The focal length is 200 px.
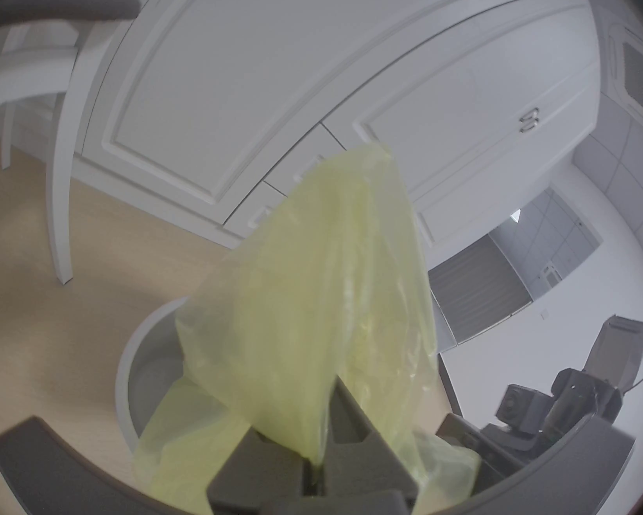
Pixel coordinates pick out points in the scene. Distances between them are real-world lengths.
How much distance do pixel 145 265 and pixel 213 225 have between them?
0.21 metres

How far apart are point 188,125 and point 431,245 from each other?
3.142ft

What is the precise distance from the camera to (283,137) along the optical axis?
381mm

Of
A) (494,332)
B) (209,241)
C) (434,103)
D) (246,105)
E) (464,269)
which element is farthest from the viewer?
(464,269)

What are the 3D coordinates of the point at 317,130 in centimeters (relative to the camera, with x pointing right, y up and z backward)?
(-0.7, 26.5, -38.4)

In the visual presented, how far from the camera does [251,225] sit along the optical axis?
1.778 feet

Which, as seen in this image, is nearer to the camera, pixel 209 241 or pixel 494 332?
pixel 209 241

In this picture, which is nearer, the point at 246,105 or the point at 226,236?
the point at 246,105

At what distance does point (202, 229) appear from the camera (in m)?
0.52

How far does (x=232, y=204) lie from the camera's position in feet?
1.56

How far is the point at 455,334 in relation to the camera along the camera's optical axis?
4.86m

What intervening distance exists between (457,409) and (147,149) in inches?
105.98

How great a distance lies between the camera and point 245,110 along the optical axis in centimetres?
31.8

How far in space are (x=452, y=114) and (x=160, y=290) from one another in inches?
31.89

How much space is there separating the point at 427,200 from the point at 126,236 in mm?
862

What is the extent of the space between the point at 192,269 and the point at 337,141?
0.47 metres

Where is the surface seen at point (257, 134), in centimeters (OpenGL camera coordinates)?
(-12.6, 24.8, -36.1)

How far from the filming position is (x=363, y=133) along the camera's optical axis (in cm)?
41.1

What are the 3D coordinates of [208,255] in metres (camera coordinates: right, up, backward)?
(-0.320, 0.007, -0.526)

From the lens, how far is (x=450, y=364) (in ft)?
5.86

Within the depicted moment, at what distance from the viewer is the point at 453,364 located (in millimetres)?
1767

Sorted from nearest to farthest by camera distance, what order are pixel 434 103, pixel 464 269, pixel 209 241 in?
pixel 434 103 → pixel 209 241 → pixel 464 269

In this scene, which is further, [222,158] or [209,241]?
[209,241]
